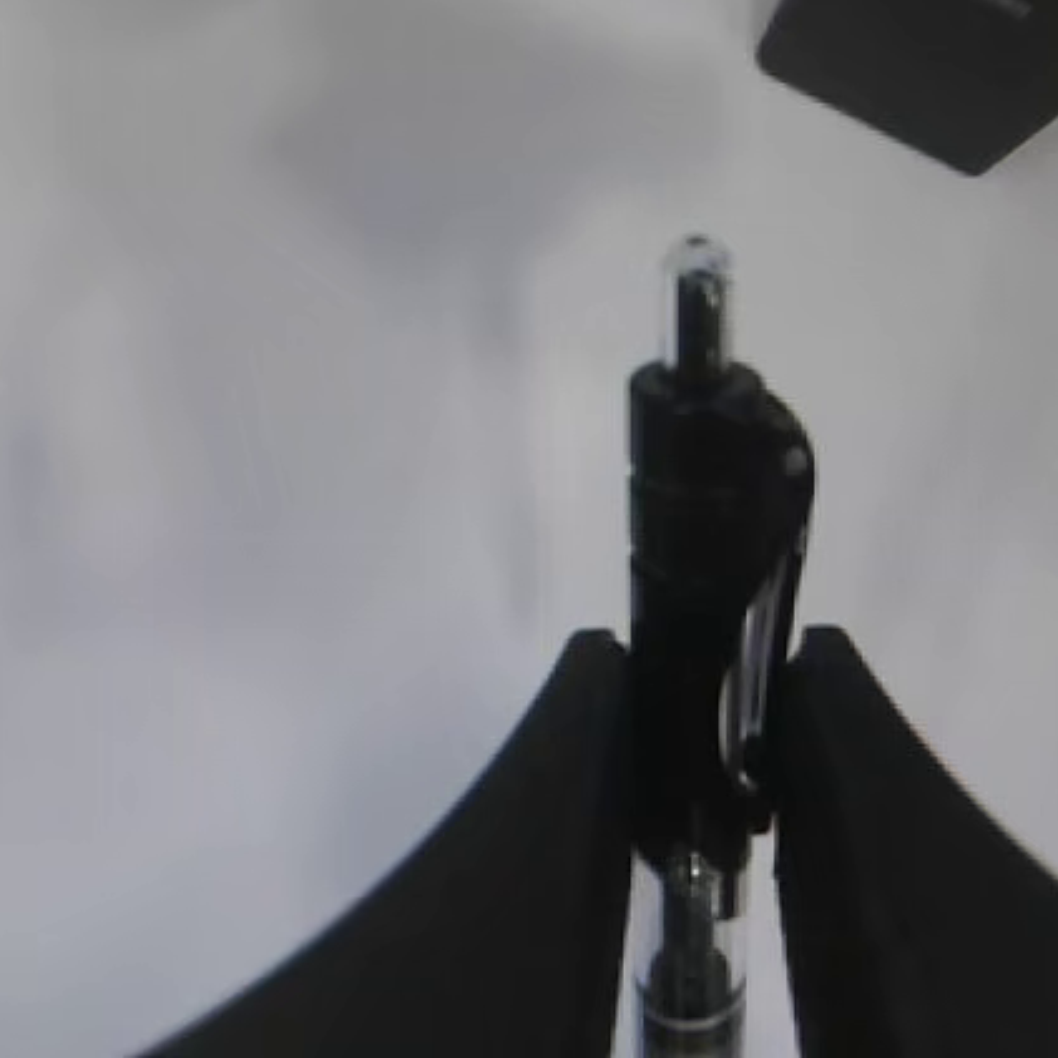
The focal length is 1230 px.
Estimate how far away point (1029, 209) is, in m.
0.354
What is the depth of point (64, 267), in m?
0.315
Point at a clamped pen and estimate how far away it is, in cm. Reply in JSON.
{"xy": [719, 506], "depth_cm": 10.3}
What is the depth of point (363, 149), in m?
0.329
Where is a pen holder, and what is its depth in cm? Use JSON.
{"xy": [943, 41], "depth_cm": 28.7}
